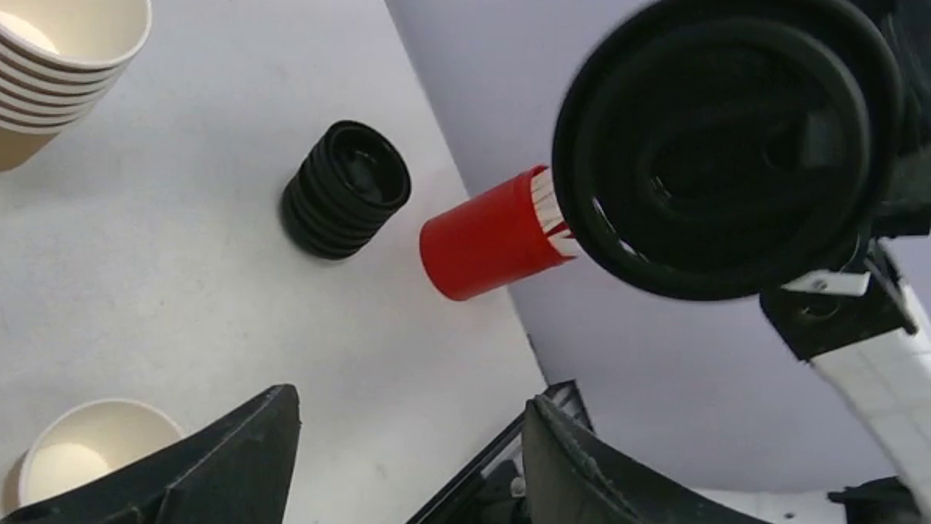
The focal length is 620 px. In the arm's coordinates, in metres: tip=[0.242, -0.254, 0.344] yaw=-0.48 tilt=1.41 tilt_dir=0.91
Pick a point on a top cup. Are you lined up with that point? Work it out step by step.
Top cup: pixel (74, 10)
Going straight down, the gripper lands at: (7, 522)
Error right in the image ≈ -0.071 m, ignoring height (the point only appears right of the landing spot because of the viewpoint)
Error up in the image ≈ 0.254 m
Image right, in the arm's axes = (cos(yaw), sin(yaw)) = (cos(-0.48), sin(-0.48)) = (0.887, -0.462)
Image up, in the arm's axes = (-sin(yaw), cos(yaw)) = (0.462, 0.887)
Move = error right · image right + error up · image up = -0.071 · (0.887, -0.462) + 0.254 · (0.462, 0.887) = (0.054, 0.258) m
Target = tip + move = (0.242, -0.254) + (0.054, 0.258) = (0.296, 0.004) m
Distance to move = √(0.054² + 0.258²) = 0.264 m
Lined up (within 0.02 m)? 0.264 ≥ 0.02, so no
